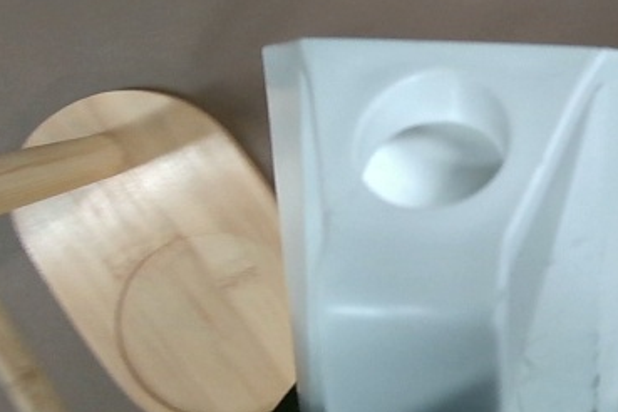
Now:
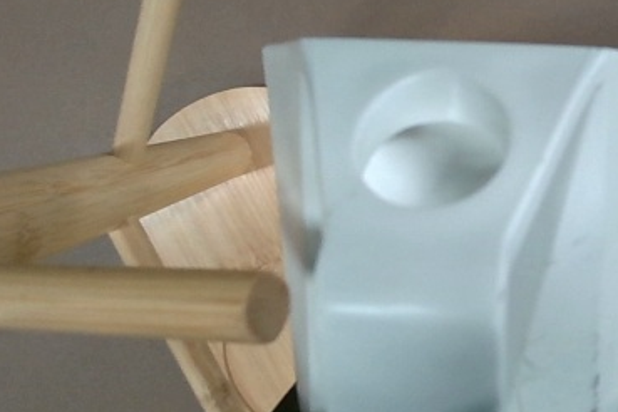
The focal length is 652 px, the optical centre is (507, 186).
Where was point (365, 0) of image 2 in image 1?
[221, 0]
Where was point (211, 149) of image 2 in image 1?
[64, 155]
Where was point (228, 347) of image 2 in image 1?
[123, 336]
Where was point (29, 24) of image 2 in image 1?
out of view
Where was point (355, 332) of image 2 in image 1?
moved
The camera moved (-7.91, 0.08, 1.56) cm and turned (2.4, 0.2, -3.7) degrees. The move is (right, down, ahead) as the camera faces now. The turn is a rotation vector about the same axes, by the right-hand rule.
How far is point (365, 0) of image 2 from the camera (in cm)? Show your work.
Same point in image 1: (221, 0)
Lens distortion: small
Corrected for the turn = (221, 0) rotated by (-2.4, -0.2, 3.7) degrees = (233, 11)
Parallax in x = 233 - 365 = -132 px
Pixels from centre = 233 - 507 = -274 px
Depth = (focal length × move right - pixels from centre × move ahead) / parallax = (652 × (-7.91) - (-274) × 1.56) / (-132) = (-5157.32 - (-427.44)) / (-132) = -4729.88 / (-132) = 35.8 cm
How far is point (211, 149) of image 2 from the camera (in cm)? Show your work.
Same point in image 1: (64, 155)
Lens distortion: too large to triangulate
Depth ≈ 29.3 cm
